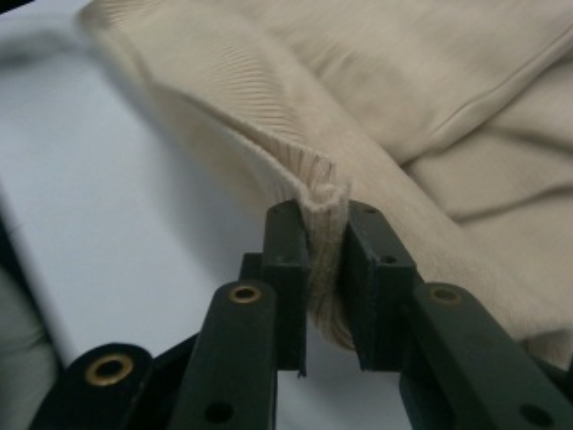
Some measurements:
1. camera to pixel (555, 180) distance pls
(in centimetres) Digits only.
18.0
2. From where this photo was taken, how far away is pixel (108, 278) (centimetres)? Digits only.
18.9
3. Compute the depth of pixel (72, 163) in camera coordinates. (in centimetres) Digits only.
25.3
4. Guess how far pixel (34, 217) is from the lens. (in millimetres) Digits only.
224
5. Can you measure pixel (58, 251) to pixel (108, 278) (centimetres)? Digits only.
3.9
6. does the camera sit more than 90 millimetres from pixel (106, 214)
Yes
